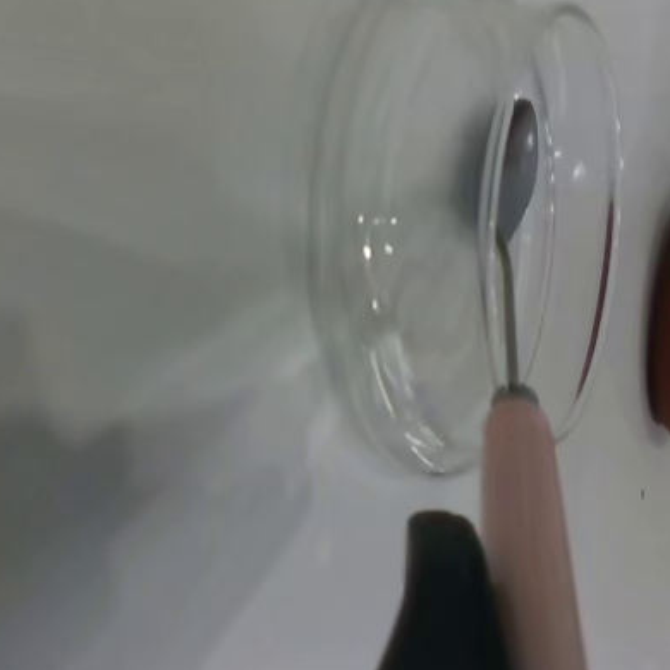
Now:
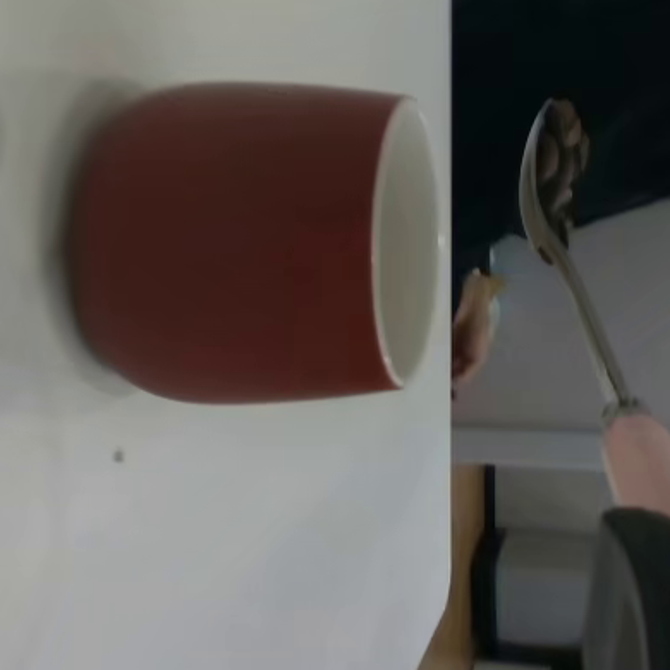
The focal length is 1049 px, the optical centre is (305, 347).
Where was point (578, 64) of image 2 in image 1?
out of view
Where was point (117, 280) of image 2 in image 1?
out of view
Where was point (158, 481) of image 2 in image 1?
[647, 540]
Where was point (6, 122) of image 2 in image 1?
[647, 181]
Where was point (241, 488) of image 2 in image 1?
out of view
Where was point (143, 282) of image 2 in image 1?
out of view
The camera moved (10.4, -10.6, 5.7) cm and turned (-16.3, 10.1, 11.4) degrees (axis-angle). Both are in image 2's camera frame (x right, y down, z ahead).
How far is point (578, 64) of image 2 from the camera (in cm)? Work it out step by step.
Match in image 1: out of view, so can't triangulate
Estimated depth ≈ 103.4 cm
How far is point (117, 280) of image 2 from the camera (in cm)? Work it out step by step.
Match in image 1: out of view, so can't triangulate
Estimated depth ≈ 27.9 cm
